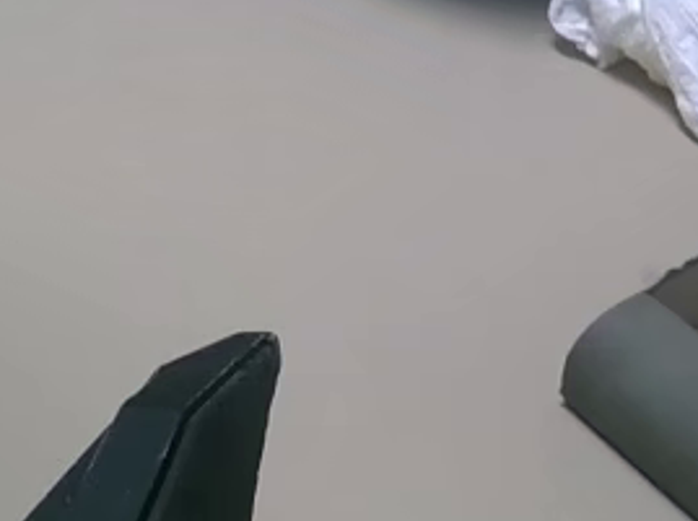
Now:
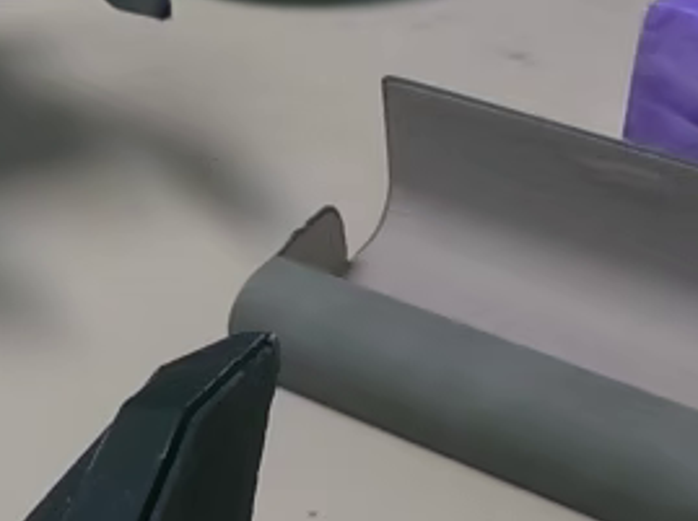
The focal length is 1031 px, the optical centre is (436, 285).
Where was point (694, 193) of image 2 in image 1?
out of view
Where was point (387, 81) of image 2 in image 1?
out of view
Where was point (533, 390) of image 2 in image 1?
out of view
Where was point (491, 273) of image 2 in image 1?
out of view
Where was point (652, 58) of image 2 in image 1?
out of view
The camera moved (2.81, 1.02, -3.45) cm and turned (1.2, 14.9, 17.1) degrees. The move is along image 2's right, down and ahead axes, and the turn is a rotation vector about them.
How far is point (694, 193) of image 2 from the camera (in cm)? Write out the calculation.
Same point in image 1: out of view, so can't triangulate
Depth: about 27.9 cm
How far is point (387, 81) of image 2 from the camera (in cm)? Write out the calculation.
Same point in image 1: out of view, so can't triangulate
Depth: about 30.3 cm
